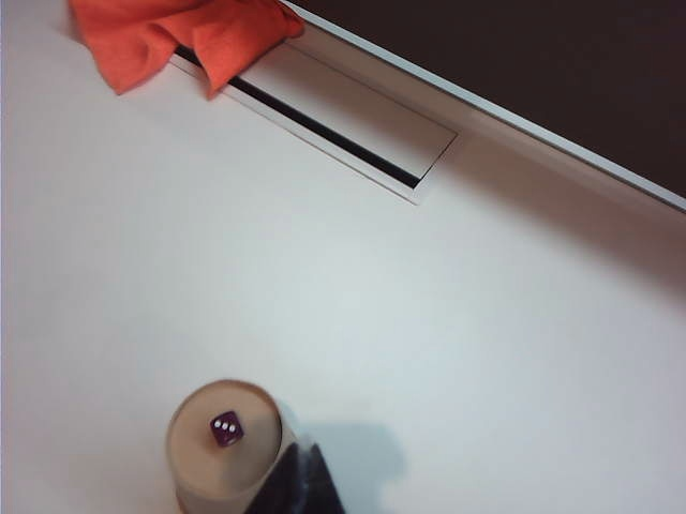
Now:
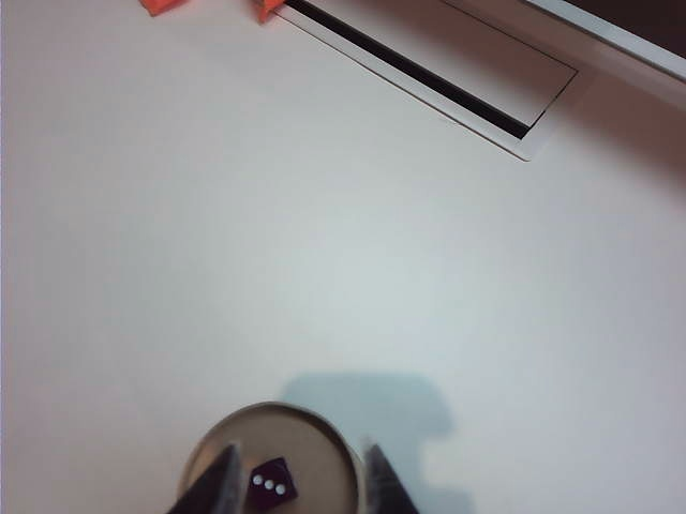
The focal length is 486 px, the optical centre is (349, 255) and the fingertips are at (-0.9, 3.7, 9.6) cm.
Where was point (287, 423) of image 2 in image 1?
[237, 391]
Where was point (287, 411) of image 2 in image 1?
[238, 385]
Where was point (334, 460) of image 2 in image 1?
[268, 413]
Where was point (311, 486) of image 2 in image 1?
[252, 430]
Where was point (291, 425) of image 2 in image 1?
[239, 393]
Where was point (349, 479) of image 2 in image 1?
[277, 425]
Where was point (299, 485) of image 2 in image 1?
[244, 428]
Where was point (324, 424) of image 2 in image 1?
[262, 392]
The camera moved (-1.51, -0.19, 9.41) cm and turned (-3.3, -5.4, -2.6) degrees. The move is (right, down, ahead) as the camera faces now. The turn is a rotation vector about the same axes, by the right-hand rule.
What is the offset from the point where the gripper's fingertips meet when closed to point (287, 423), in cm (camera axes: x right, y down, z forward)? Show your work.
In image 1: (237, 391)
Lens distortion: small
Corrected for the turn = (237, 391) rotated by (3.3, 5.4, 2.6) degrees = (280, 355)
Disparity in y = 355 - 423 = -68 px
Pixels from centre = 355 - 255 = 100 px
Depth = (focal length * move down - pixels from centre * move ahead) / disparity = (486 * (-0.19) - 100 * 9.41) / (-68) = (-92.34 - 941) / (-68) = -1033.34 / (-68) = 15.2 cm
Right of the camera = (x - centre x) * depth / focal length = (287 - 349) * 15.2 / 486 = -1.9 cm
Down from the camera = (y - centre y) * depth / focal length = (423 - 255) * 15.2 / 486 = 5.3 cm
Offset = (right, down, depth) - fingertips = (-1.9, 5.3, 15.2) - (-0.9, 3.7, 9.6) = (-1.0, 1.6, 5.6) cm
Between the fingers? no
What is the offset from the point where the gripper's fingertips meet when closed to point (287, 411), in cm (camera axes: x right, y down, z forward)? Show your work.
In image 1: (238, 385)
Lens distortion: small
Corrected for the turn = (238, 385) rotated by (3.3, 5.4, 2.6) degrees = (281, 350)
Disparity in y = 350 - 411 = -61 px
Pixels from centre = 350 - 255 = 95 px
Depth = (focal length * move down - pixels from centre * move ahead) / disparity = (486 * (-0.19) - 95 * 9.41) / (-61) = (-92.34 - 893.95) / (-61) = -986.29 / (-61) = 16.2 cm
Right of the camera = (x - centre x) * depth / focal length = (287 - 349) * 16.2 / 486 = -2.1 cm
Down from the camera = (y - centre y) * depth / focal length = (411 - 255) * 16.2 / 486 = 5.2 cm
Offset = (right, down, depth) - fingertips = (-2.1, 5.2, 16.2) - (-0.9, 3.7, 9.6) = (-1.2, 1.5, 6.6) cm
Between the fingers? no
